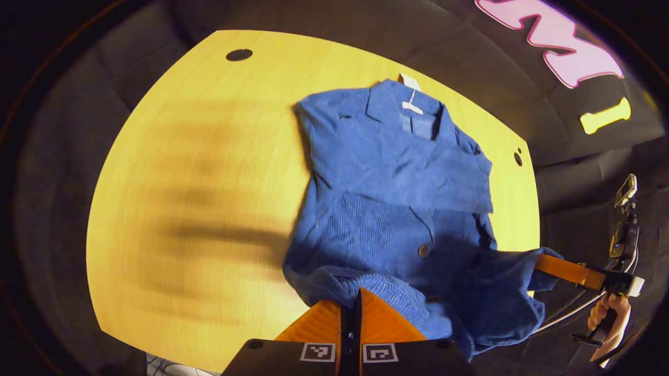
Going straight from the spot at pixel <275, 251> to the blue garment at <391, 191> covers 0.201 meters.
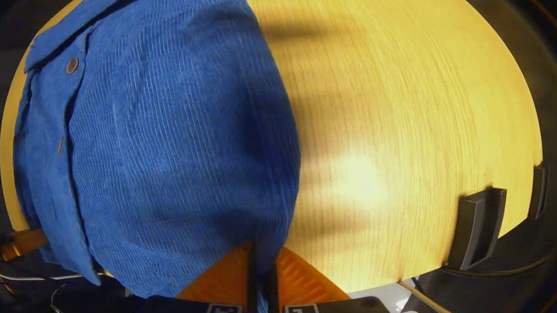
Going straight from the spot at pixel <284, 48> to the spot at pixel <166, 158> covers 0.117 meters.
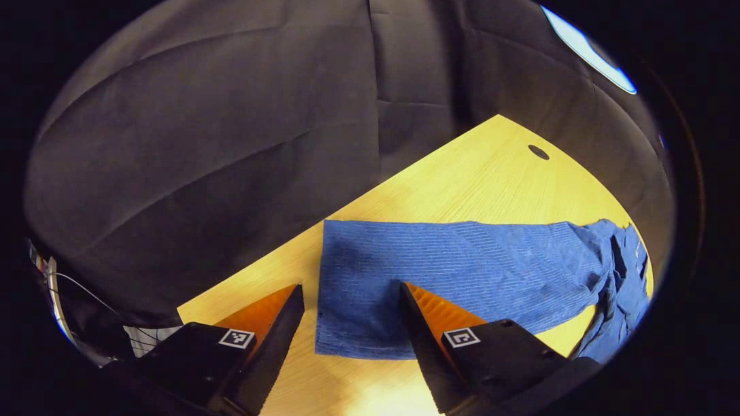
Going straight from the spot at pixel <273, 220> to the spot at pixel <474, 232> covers 0.552 meters.
